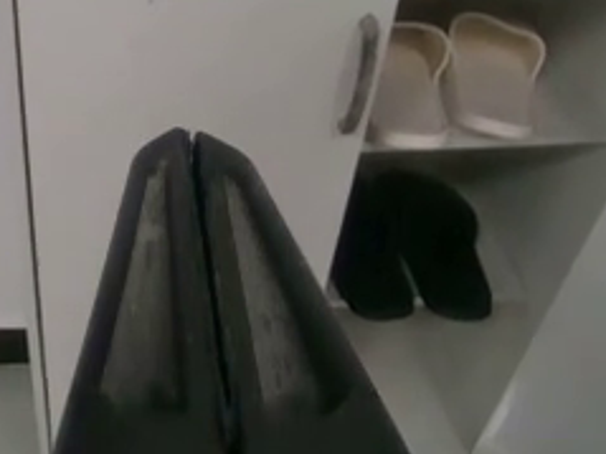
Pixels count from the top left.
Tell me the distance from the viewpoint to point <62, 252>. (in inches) 23.2 inches
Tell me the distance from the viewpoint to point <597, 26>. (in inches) 28.0 inches
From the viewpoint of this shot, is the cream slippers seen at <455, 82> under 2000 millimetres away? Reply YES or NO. YES
